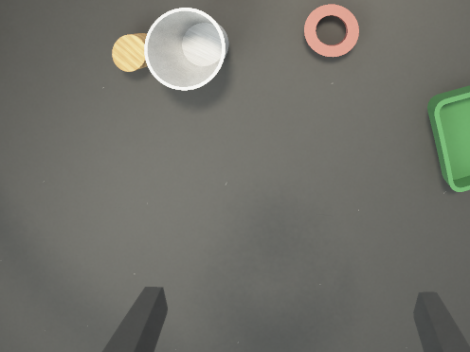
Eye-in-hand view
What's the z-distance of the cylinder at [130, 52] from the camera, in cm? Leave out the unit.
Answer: 36.6
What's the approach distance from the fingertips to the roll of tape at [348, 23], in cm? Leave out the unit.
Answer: 30.1
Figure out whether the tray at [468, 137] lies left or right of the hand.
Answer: right
